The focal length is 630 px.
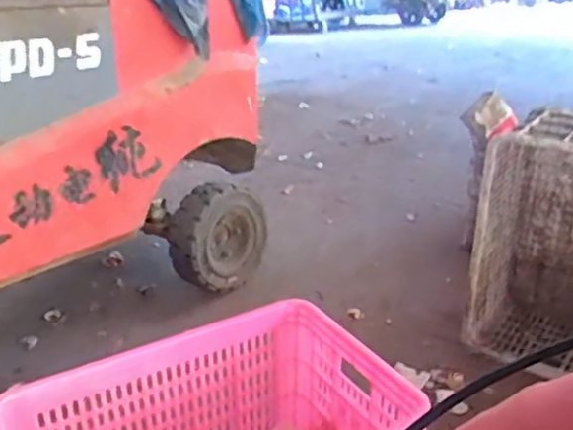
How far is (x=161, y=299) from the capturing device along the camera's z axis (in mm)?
1760

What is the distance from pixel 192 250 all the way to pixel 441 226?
3.407 feet

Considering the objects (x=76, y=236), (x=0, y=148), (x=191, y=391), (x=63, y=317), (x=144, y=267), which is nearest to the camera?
(x=191, y=391)

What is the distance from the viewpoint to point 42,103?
1.352 metres

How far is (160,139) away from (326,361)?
787mm

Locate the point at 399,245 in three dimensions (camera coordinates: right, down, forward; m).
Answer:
(0.405, 0.107, 2.224)

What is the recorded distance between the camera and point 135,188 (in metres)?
1.544

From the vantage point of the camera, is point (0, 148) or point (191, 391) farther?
point (0, 148)

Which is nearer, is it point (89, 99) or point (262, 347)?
point (262, 347)

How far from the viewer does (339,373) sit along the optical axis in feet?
3.545

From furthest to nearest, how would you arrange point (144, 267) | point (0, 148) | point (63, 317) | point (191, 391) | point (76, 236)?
point (144, 267), point (63, 317), point (76, 236), point (0, 148), point (191, 391)

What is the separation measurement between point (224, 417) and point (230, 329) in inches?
7.23

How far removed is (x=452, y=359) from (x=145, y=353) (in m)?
0.802

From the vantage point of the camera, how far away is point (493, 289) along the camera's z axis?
1635mm

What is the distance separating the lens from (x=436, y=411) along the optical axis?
28.0 cm

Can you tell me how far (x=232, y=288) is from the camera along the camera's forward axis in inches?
71.79

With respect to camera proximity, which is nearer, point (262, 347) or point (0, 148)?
point (262, 347)

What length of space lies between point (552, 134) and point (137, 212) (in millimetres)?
979

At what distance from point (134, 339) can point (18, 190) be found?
504 millimetres

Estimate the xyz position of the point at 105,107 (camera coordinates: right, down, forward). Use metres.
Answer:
(-0.418, -0.247, 1.464)

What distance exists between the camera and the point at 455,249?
2.184m

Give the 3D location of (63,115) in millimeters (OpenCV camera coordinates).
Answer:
(-494, -220, 1410)

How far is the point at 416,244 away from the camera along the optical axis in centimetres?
223.0
